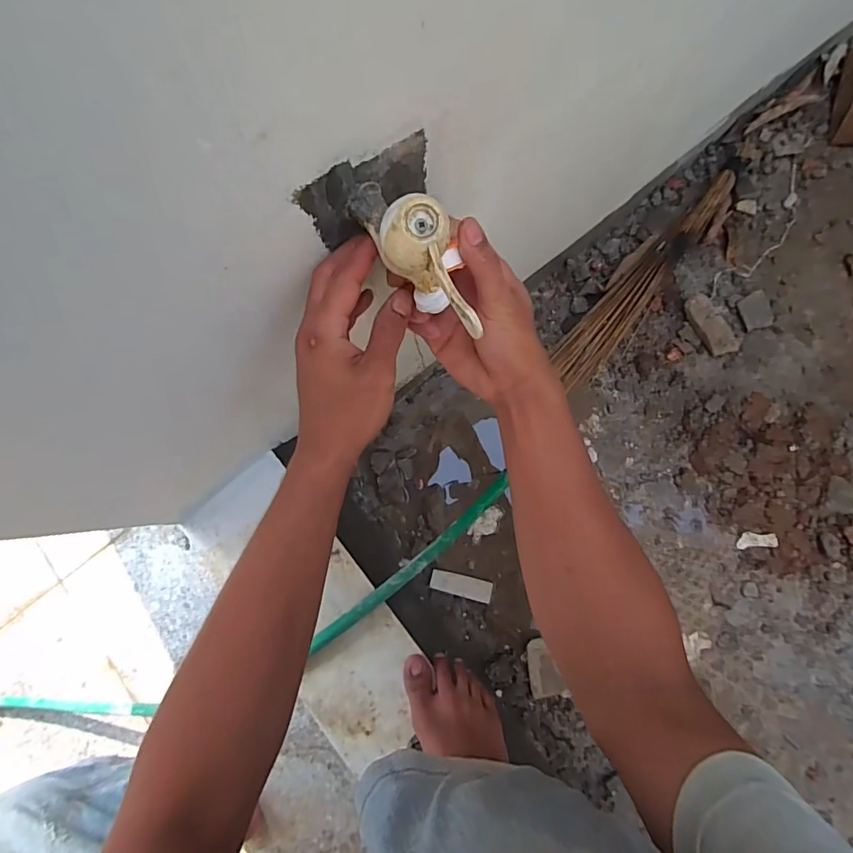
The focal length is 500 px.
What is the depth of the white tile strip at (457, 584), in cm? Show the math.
Endpoints: (430, 577), (492, 594)
Real span ≈ 10.7 cm
Span in pixels = √((492 - 430)² + (594 - 577)²) = 64 px
Depth = focal length × real span / span in pixels = 500 × 10.7 / 64 = 83.6 cm
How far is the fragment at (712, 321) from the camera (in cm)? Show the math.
Endpoints: (691, 296), (729, 353)
Real span ≈ 11.4 cm
Span in pixels = √((729 - 691)² + (353 - 296)²) = 69 px
Depth = focal length × real span / span in pixels = 500 × 11.4 / 69 = 82.6 cm
